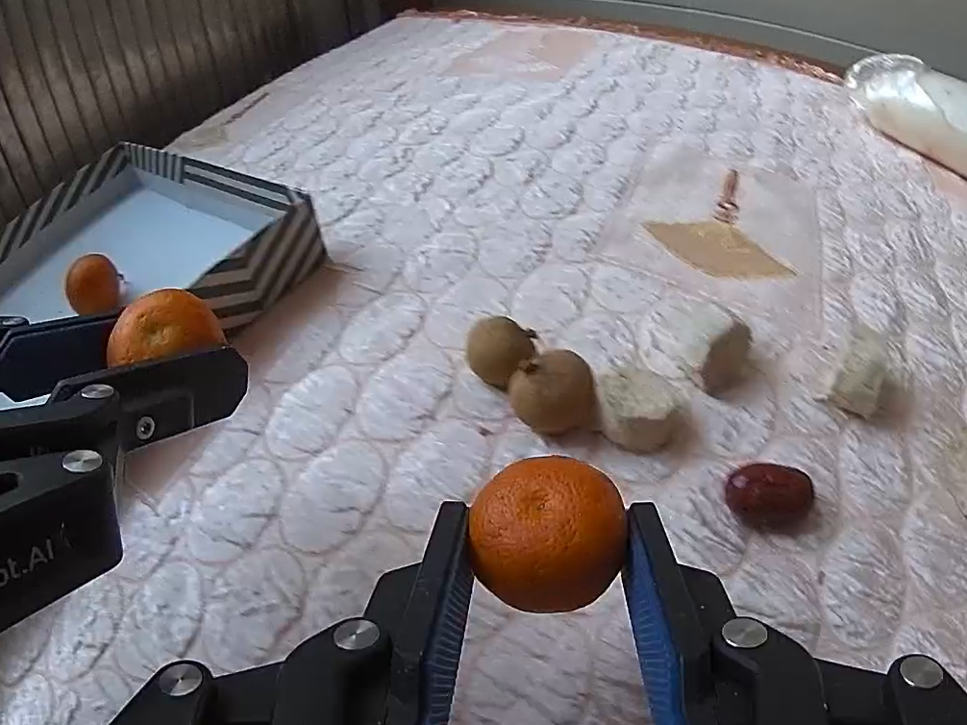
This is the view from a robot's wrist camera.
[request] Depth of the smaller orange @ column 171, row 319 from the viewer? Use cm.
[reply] Estimated at 13.0 cm.
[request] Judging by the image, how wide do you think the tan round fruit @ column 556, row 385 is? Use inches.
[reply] About 1.1 in across.
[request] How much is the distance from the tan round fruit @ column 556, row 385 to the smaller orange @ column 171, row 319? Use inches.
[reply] Looks like 4.5 in.
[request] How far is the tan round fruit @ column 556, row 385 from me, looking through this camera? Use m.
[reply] The camera is 0.186 m from the tan round fruit @ column 556, row 385.
